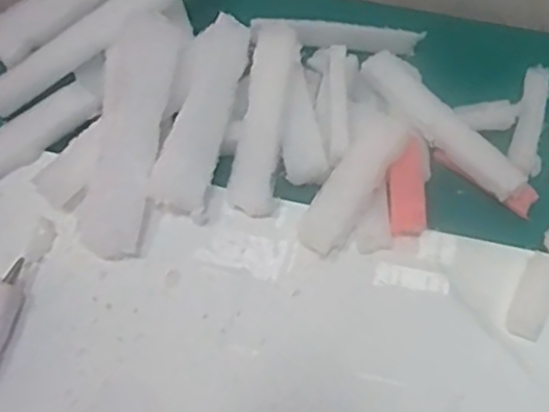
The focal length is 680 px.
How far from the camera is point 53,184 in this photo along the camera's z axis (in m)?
0.548

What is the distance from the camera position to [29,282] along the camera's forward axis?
0.535m

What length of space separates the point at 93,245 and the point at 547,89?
1.360 feet

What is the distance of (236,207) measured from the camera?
0.555 m

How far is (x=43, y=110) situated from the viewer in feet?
2.006

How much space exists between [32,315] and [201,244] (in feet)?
0.413

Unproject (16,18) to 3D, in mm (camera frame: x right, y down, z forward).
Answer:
(-228, -170, 646)

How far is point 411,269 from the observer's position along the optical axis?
20.53 inches

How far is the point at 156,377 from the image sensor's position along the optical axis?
19.39 inches

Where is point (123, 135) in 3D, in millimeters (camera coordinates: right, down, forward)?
(-114, -56, 549)

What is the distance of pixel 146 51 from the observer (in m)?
0.580

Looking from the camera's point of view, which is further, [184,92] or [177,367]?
[184,92]

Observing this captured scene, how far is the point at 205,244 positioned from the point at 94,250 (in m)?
0.080

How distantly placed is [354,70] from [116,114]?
0.683 ft

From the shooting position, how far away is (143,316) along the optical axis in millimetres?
518

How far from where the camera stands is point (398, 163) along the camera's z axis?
1.793 ft

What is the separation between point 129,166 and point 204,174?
56 millimetres

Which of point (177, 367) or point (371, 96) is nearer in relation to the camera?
point (177, 367)

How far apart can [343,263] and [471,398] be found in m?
0.137

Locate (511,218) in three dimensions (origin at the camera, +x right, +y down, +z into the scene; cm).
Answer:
(19.8, 1.1, 54.5)
